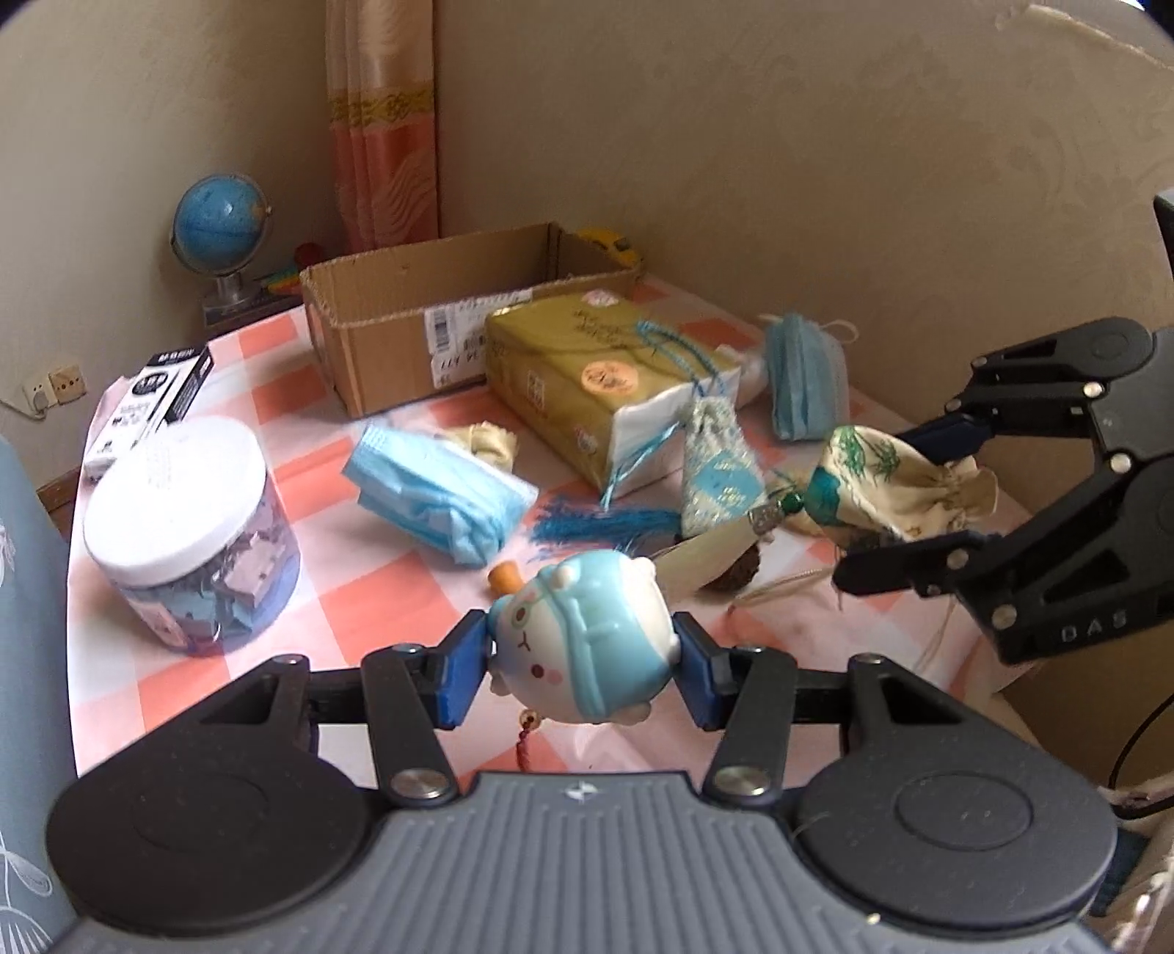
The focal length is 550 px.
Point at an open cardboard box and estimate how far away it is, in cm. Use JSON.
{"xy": [441, 331], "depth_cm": 32.6}
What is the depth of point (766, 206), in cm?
41.4
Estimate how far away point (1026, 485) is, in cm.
31.1
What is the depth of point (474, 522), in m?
0.24
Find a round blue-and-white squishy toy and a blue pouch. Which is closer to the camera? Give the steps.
Round blue-and-white squishy toy: at (584, 646), depth ≈ 12.4 cm
Blue pouch: at (716, 470), depth ≈ 25.8 cm
Compare the depths: 12.4 < 25.8
Closer: round blue-and-white squishy toy
